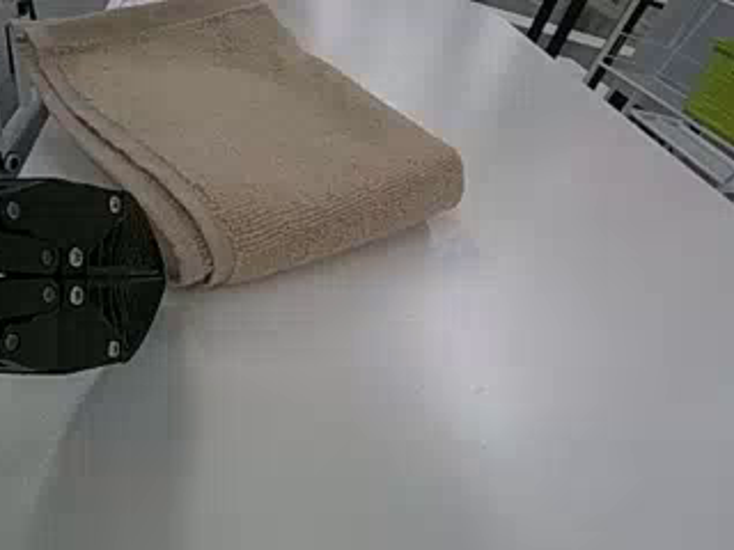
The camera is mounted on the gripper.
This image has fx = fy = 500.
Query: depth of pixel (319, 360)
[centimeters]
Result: 20.3
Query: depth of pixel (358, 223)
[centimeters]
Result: 25.0
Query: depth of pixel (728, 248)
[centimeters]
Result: 41.9
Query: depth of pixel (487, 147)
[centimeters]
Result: 42.2
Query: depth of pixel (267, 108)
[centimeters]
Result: 29.3
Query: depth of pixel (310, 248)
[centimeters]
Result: 23.2
